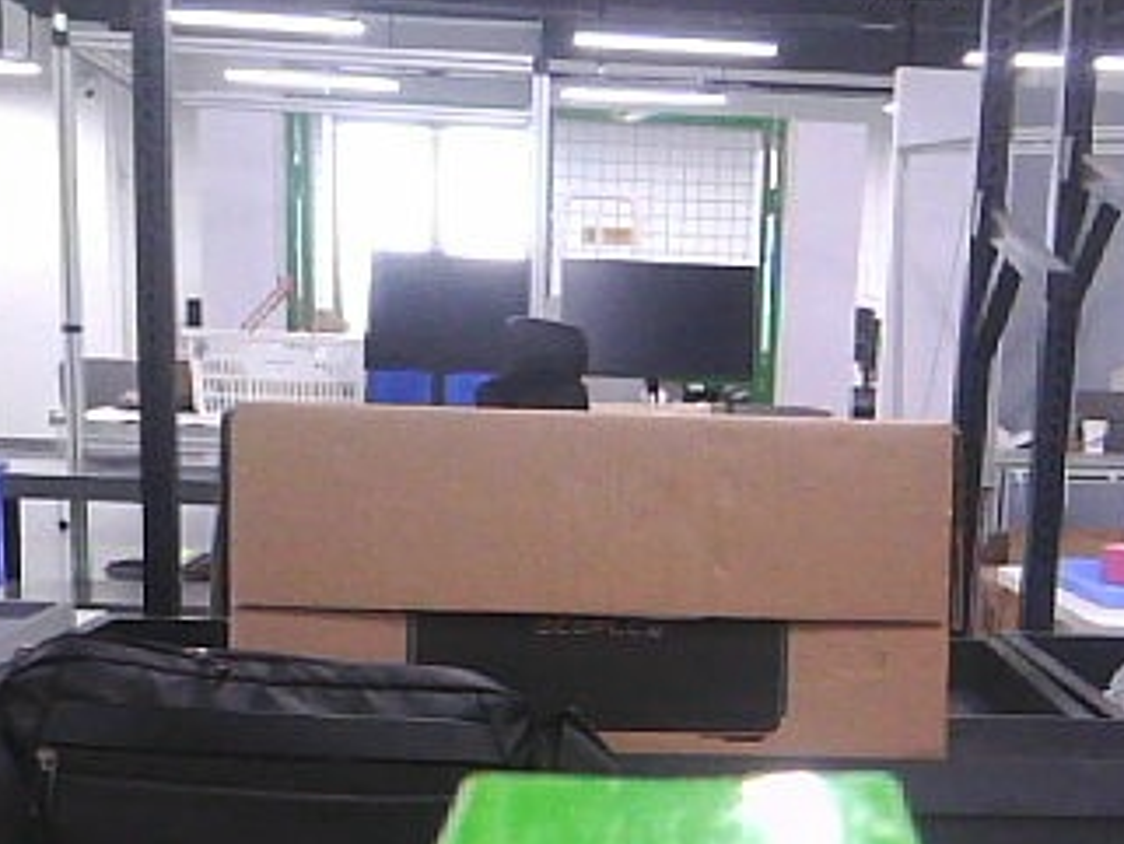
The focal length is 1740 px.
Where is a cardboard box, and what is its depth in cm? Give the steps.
Position in the image: (660, 562)
Opposite edges: (231, 570), (945, 592)
Size in pixels = √((945 − 231)² + (592 − 570)²) = 714 px
Physical size ≈ 44.8 cm
Distance = focal length × physical size ÷ size in pixels = 1740 × 44.8 ÷ 714 = 109.2 cm
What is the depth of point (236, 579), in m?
1.097
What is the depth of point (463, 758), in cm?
95.4
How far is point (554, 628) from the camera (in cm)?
108.2
